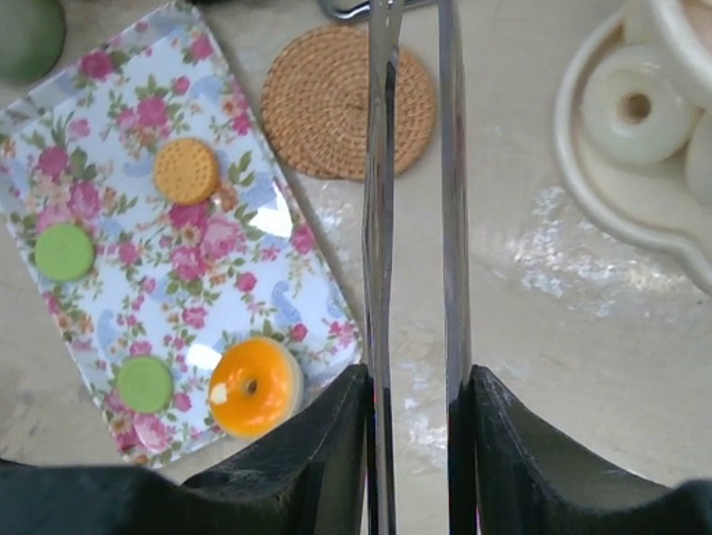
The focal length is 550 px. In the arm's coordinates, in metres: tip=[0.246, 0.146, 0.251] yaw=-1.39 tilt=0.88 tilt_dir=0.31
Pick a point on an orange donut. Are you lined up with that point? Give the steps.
Orange donut: pixel (255, 391)
Spot straight below the gripper: (475, 334)
Offset right in the image ≈ -0.146 m
Offset up in the image ≈ -0.037 m
Image right, in the arm's axes = (cos(yaw), sin(yaw)) = (cos(-1.39), sin(-1.39)) = (0.180, -0.984)
Image up, in the arm's axes = (-sin(yaw), cos(yaw)) = (0.984, 0.180)
Move = offset right × image right + offset up × image up = -0.146 × (0.180, -0.984) + (-0.037) × (0.984, 0.180) = (-0.063, 0.137) m
Target = tip + move = (0.246, 0.146) + (-0.063, 0.137) = (0.183, 0.283) m
Length of the move = √((-0.063)² + 0.137²) = 0.151 m
Lined up (within 0.02 m)? 0.151 ≥ 0.02, so no
